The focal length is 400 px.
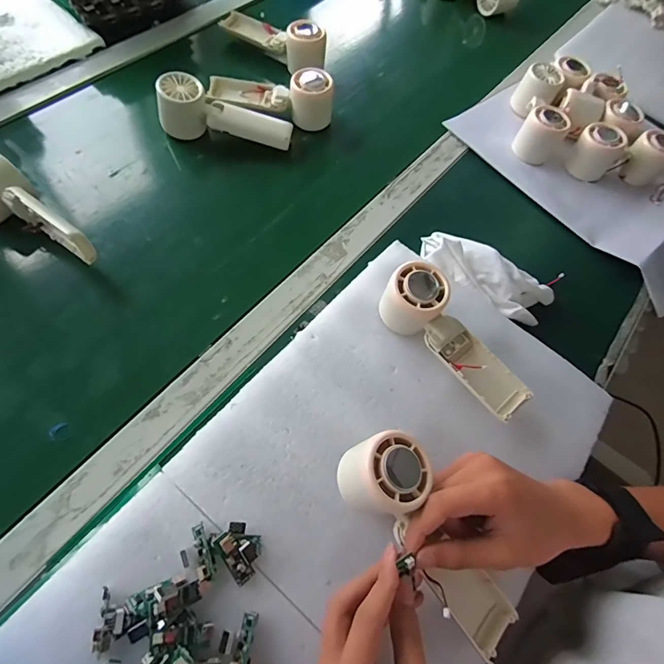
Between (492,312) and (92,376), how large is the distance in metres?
0.408

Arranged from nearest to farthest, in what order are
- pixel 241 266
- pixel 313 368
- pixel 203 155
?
pixel 313 368 → pixel 241 266 → pixel 203 155

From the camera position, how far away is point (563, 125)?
0.532 meters

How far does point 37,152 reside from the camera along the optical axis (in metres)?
0.501

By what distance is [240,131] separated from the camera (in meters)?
0.509

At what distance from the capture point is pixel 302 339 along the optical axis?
1.251ft

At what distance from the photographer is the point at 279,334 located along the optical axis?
41.8 cm

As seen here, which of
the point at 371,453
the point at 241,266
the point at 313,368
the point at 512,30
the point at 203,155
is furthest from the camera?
the point at 512,30

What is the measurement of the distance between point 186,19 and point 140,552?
72.9 centimetres

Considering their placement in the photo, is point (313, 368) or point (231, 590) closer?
point (231, 590)

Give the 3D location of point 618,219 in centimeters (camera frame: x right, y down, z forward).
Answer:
(38.0, -15.0, 53.4)

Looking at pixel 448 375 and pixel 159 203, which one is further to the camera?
pixel 159 203

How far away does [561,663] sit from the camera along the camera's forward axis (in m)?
0.300

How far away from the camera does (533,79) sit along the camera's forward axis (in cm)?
57.5

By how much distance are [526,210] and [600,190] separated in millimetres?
122

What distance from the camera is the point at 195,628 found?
0.892ft

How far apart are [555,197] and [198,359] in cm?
50.0

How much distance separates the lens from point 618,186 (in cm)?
58.0

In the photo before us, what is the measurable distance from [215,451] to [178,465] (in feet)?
0.097

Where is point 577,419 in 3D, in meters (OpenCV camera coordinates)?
(0.236, 0.084, 0.388)

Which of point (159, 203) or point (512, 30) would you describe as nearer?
point (159, 203)

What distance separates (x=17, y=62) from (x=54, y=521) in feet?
1.892

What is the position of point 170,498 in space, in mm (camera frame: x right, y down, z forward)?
(-124, 127, 309)
